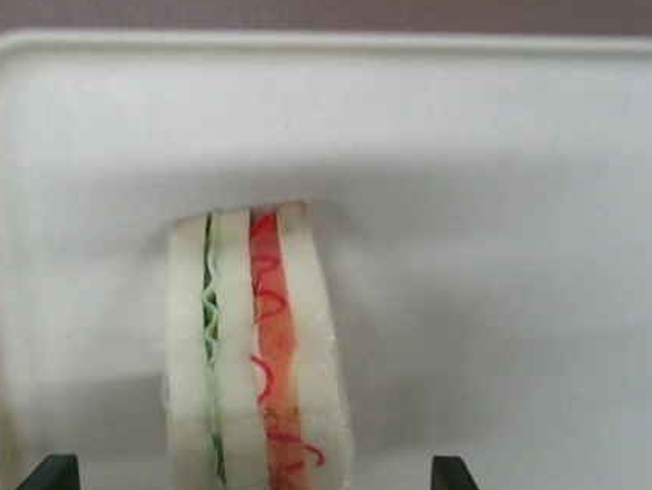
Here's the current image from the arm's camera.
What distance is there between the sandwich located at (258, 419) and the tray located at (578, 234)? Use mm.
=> 142 mm.
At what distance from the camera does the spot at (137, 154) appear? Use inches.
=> 7.8 in.
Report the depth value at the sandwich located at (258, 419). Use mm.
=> 164 mm.
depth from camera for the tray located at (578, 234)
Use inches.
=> 9.0 in.
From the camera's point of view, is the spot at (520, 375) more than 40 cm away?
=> No.
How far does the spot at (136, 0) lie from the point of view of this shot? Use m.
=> 0.190 m.
